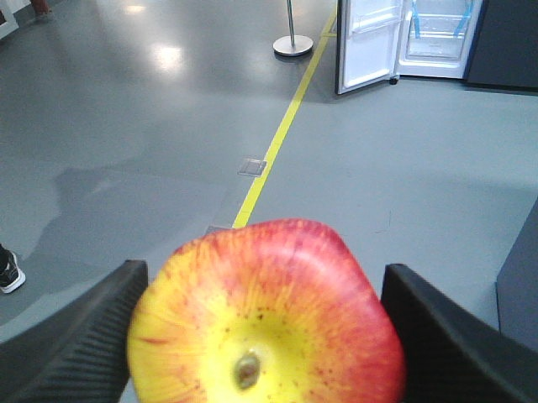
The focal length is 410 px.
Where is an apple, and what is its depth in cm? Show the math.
Location: (264, 312)
Opposite edges: (134, 311), (384, 311)
Span in the image = 384 - 134 = 250 px
Actual span ~ 6.1 cm
Distance from the camera = focal length * actual span / span in the image = 410 * 6.1 / 250 = 10.0 cm
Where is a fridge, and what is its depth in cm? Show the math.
Location: (389, 39)
Opposite edges: (336, 47), (470, 47)
Span in the image = 470 - 336 = 134 px
Actual span ~ 73.8 cm
Distance from the camera = focal length * actual span / span in the image = 410 * 73.8 / 134 = 225.8 cm
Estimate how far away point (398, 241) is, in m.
1.583
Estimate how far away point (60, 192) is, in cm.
198.0
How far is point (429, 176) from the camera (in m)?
1.821
